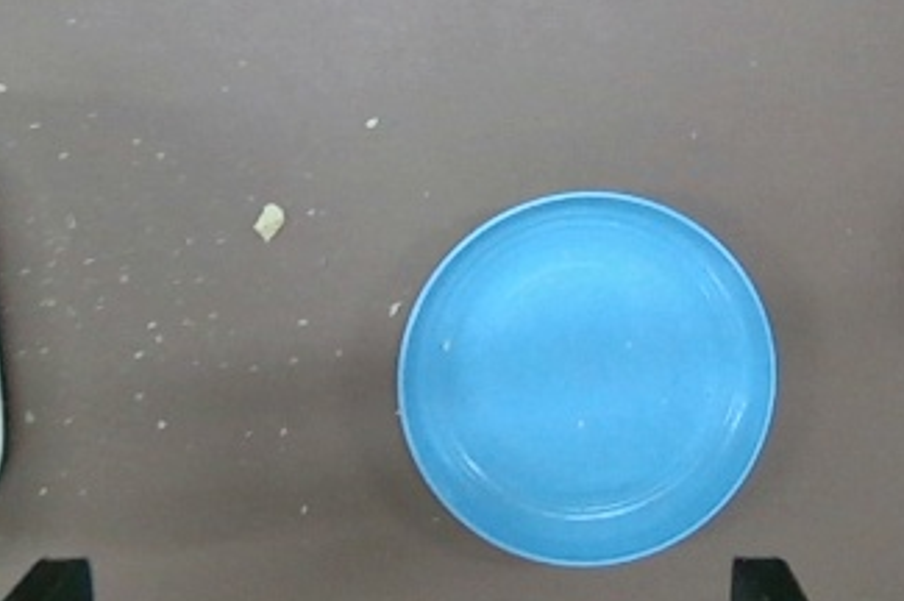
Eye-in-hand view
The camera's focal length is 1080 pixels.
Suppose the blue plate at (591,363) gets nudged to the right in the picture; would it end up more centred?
no

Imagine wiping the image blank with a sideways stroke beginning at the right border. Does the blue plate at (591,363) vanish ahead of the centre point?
yes

